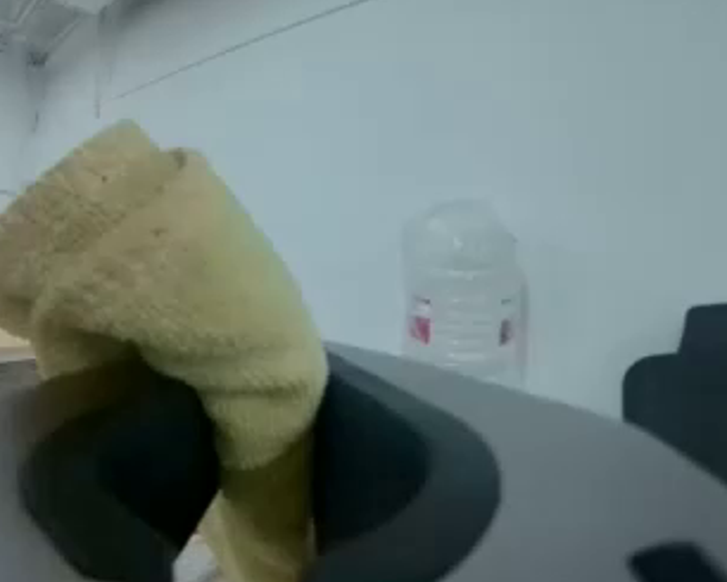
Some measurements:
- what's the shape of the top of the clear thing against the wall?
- It's rounded, like a dome.
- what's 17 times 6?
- 17 times 6 is 102.
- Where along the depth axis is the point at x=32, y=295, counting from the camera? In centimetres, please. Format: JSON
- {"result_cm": 6.0}
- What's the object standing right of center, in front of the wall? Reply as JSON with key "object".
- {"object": "clear plastic bottle"}
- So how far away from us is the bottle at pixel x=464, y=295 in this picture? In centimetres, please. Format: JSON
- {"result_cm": 77.5}
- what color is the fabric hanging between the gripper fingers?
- pale yellow
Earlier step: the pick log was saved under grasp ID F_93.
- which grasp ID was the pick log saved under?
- F_93
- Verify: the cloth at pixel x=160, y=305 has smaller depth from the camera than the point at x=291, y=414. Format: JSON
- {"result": true}
